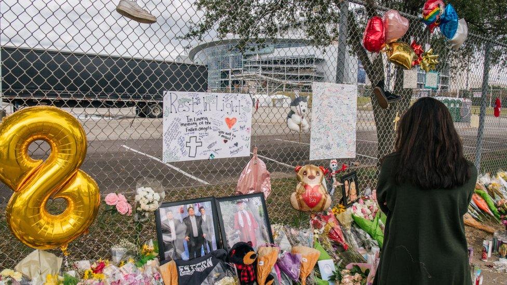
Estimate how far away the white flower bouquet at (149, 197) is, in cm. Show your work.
Edges: (145, 177), (145, 221)
Physical size ~ 28.2 cm
Apparent size = 221 - 177 = 44 px
Focal length ~ 360 px
Depth = focal length * physical size / apparent size = 360 * 28.2 / 44 = 230.7 cm
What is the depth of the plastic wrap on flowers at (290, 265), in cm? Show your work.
Edges: (290, 252), (291, 279)
Physical size ~ 18.6 cm
Apparent size = sqrt((291 - 290)**2 + (279 - 252)**2) = 27 px
Depth = focal length * physical size / apparent size = 360 * 18.6 / 27 = 248.0 cm
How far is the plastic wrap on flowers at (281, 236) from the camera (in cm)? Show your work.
Edges: (275, 224), (285, 251)
Physical size ~ 22.9 cm
Apparent size = sqrt((285 - 275)**2 + (251 - 224)**2) = 29 px
Depth = focal length * physical size / apparent size = 360 * 22.9 / 29 = 284.3 cm
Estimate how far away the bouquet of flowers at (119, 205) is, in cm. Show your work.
Edges: (105, 195), (131, 214)
Physical size ~ 20.3 cm
Apparent size = sqrt((131 - 105)**2 + (214 - 195)**2) = 32 px
Depth = focal length * physical size / apparent size = 360 * 20.3 / 32 = 228.4 cm
